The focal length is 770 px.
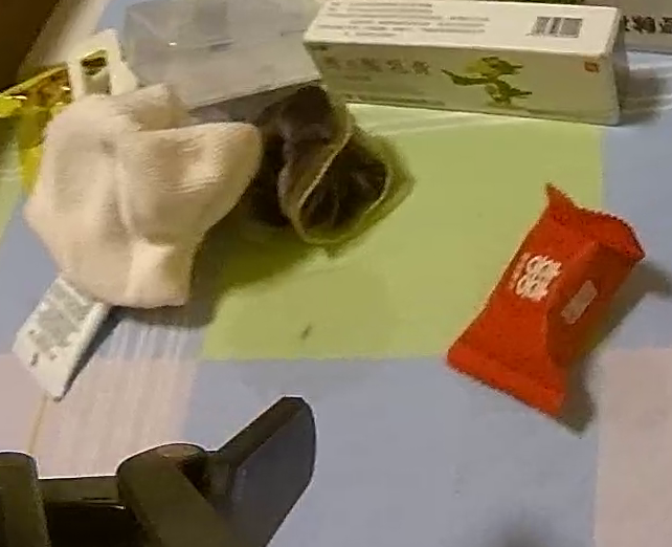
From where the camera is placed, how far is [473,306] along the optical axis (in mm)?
260

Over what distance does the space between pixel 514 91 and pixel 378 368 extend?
11.4 cm

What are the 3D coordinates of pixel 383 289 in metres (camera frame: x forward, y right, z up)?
(0.277, 0.017, -0.006)

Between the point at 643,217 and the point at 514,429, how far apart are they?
8.5cm

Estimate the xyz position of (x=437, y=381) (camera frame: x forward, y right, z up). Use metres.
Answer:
(0.252, 0.032, -0.035)

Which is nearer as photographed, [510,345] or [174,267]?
[510,345]

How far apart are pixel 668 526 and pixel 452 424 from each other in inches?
2.93

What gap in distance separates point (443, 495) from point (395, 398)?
3.7cm

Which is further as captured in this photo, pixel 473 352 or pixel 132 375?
pixel 132 375

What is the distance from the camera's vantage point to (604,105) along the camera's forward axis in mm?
266

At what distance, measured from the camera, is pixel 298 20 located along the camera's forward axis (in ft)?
1.207

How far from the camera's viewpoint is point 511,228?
10.60 inches

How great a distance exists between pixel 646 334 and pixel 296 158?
5.26 inches

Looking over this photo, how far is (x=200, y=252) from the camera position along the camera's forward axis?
0.318 meters

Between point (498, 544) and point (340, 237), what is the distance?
12.8 cm

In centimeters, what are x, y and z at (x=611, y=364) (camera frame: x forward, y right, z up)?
(23.1, 8.5, -2.9)

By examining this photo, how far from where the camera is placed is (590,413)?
0.226 metres

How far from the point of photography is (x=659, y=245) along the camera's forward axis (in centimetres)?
24.4

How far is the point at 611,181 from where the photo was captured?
0.263m

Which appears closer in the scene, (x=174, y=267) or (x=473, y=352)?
(x=473, y=352)

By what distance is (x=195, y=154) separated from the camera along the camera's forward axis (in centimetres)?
26.4
